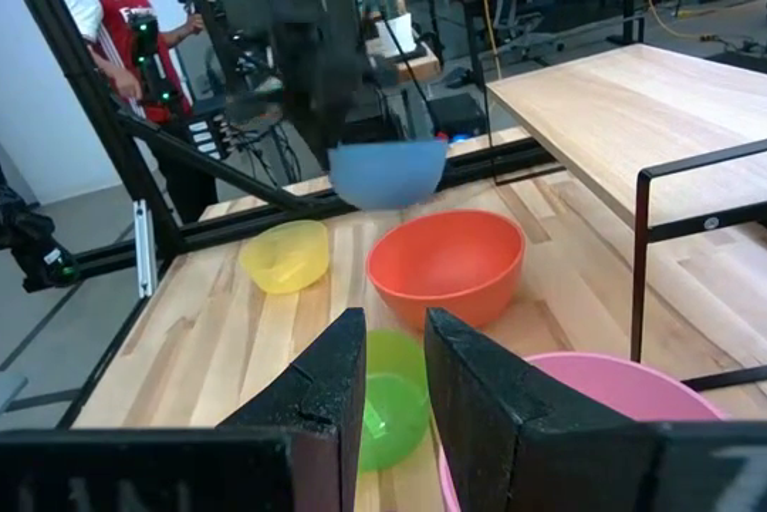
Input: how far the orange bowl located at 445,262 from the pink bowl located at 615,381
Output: approx. 9.5 inches
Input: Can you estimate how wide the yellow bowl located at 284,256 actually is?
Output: approx. 4.2 inches
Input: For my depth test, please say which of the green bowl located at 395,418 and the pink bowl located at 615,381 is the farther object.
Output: the green bowl
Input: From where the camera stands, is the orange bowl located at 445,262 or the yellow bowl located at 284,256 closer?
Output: the orange bowl
